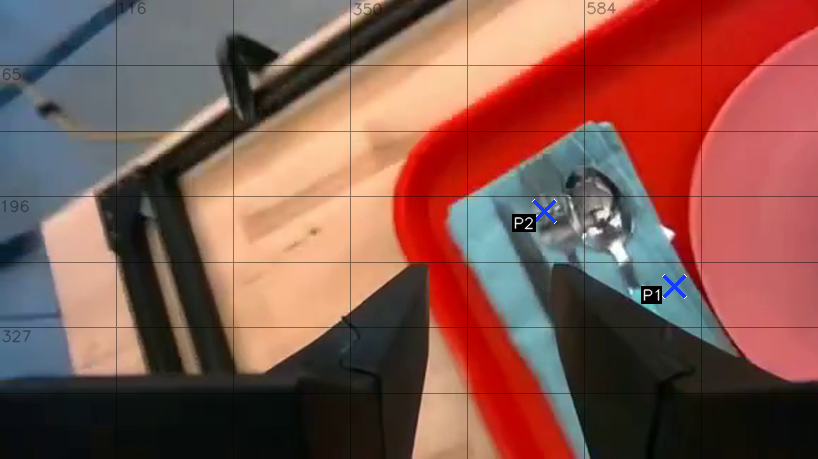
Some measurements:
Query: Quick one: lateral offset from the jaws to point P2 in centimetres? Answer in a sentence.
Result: My estimate is 5.1 cm to the right.
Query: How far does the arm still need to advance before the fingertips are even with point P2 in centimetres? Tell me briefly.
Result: Looks like 19.8 cm.
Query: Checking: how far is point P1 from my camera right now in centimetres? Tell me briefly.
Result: Roughly 28.3 cm.
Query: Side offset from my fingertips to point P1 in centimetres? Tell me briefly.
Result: Close to 12.6 cm to the right.
